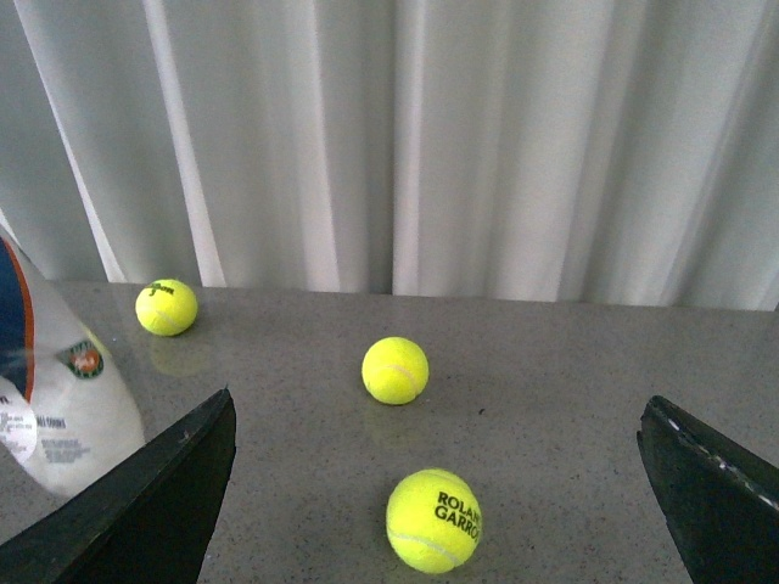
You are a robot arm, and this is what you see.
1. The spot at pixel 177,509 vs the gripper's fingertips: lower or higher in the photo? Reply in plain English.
The spot at pixel 177,509 is lower in the photo.
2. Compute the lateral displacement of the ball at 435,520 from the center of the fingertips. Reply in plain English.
With respect to the gripper tips, the lateral displacement of the ball at 435,520 is 2.1 cm to the right.
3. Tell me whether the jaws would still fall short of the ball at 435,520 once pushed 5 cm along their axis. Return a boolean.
True
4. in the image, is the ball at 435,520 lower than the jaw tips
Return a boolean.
True.
